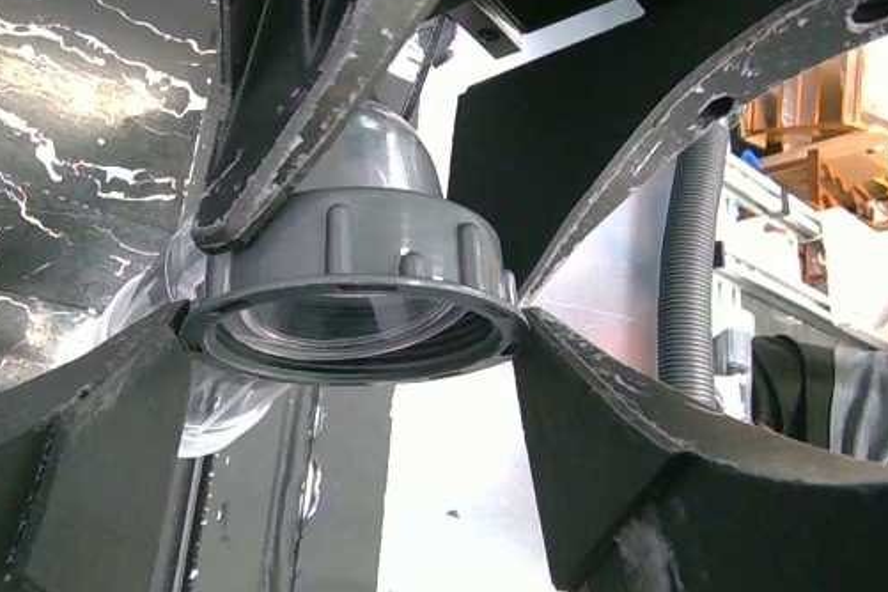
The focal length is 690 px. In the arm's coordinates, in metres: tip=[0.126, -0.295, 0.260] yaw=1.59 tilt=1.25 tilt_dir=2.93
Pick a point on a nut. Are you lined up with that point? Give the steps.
Nut: pixel (350, 289)
Where the gripper would land if it went straight down: (351, 322)
Offset right in the image: about -0.023 m
Offset up in the image: about -0.002 m
Image right, in the arm's axes = (cos(yaw), sin(yaw)) = (cos(1.59), sin(1.59)) = (-0.019, 1.000)
Image up, in the arm's axes = (-sin(yaw), cos(yaw)) = (-1.000, -0.019)
Move = offset right * image right + offset up * image up = -0.023 * (-0.019, 1.000) + (-0.002) * (-1.000, -0.019) = (0.002, -0.023) m
New position = tip + move = (0.126, -0.295) + (0.002, -0.023) = (0.128, -0.318) m
Distance to move = sqrt(0.002^2 + (-0.023)^2) = 0.023 m
Lined up (within 0.02 m)? 0.023 >= 0.02, so no
